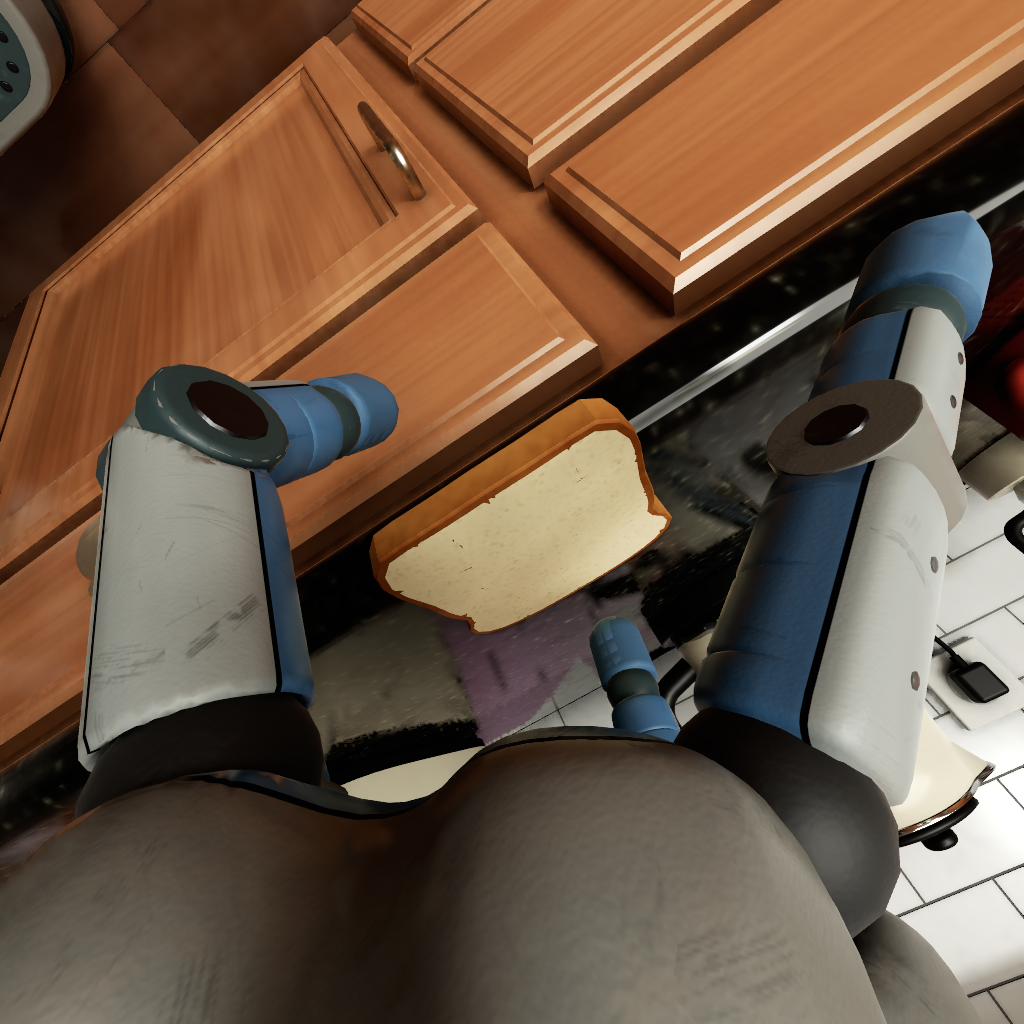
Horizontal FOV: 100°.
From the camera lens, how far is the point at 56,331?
0.552 m

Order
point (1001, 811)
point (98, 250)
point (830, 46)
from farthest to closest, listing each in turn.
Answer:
point (98, 250) → point (1001, 811) → point (830, 46)

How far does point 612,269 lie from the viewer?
0.238 metres

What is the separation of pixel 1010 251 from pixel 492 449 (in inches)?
8.20

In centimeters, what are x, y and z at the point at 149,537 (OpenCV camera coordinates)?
(-4.5, 0.3, 5.3)

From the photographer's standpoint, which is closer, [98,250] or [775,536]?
[775,536]

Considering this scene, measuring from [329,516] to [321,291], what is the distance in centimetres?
18.8

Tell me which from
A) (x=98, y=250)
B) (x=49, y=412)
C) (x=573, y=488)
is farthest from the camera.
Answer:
(x=98, y=250)

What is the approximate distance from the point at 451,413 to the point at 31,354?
2.200 ft

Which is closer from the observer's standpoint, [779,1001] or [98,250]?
[779,1001]

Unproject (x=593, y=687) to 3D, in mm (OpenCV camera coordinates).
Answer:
(128, 276, 675)

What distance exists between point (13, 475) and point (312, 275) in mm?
376

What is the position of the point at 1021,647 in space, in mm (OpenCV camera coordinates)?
(643, 171, 542)

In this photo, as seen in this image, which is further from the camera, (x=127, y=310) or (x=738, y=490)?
(x=127, y=310)

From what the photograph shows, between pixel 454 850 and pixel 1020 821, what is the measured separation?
2.674ft

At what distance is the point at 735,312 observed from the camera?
0.158 metres

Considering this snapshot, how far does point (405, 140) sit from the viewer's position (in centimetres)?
35.6

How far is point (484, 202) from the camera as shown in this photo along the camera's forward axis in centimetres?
31.1

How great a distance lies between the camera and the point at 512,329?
22.0 cm

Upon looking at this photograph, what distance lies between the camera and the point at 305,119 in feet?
1.625

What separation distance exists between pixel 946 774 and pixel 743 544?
211mm

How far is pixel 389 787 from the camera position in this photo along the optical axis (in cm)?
38.5

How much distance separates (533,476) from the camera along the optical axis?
0.132 meters
